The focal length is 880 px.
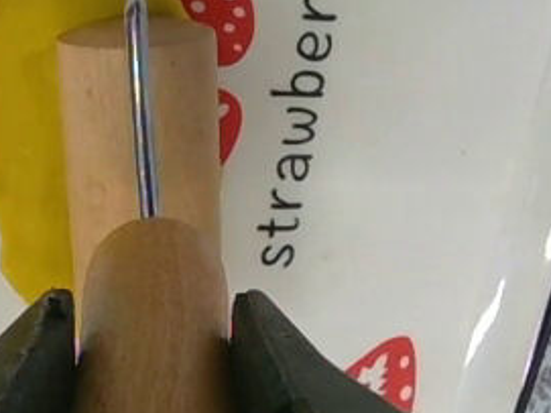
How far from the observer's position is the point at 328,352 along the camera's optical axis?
0.311 meters

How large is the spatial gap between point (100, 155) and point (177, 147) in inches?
0.76

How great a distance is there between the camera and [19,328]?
0.392 feet

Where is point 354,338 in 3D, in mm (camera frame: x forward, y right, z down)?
(313, 26, 46)

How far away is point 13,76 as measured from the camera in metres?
0.228

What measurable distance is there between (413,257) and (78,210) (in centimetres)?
13.4

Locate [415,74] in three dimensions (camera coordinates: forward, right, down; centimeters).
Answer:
(27.7, 4.2, -4.1)

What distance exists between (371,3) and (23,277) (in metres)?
0.130

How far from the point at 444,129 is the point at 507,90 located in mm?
24

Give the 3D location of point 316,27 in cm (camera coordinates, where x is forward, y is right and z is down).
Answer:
(25.8, 1.1, -5.2)

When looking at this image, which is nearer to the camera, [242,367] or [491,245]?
[242,367]

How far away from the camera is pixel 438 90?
11.13 inches

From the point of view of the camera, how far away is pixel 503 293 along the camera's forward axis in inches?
12.82

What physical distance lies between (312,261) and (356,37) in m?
0.074

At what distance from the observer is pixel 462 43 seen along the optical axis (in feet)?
0.915

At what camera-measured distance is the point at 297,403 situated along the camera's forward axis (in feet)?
0.310

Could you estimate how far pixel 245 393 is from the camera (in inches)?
3.91

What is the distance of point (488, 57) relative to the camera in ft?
0.932

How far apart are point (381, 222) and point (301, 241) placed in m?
0.028
